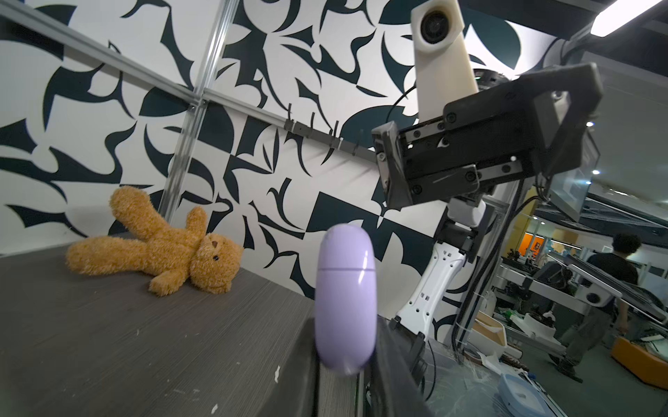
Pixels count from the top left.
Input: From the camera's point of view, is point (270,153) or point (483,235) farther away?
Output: That's point (270,153).
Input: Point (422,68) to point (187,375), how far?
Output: Roughly 0.50 m.
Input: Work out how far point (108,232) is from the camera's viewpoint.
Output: Estimated at 0.65 m.
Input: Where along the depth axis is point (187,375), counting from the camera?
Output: The camera is 0.36 m from point (187,375).
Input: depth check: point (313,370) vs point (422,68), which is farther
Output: Point (422,68), by depth.
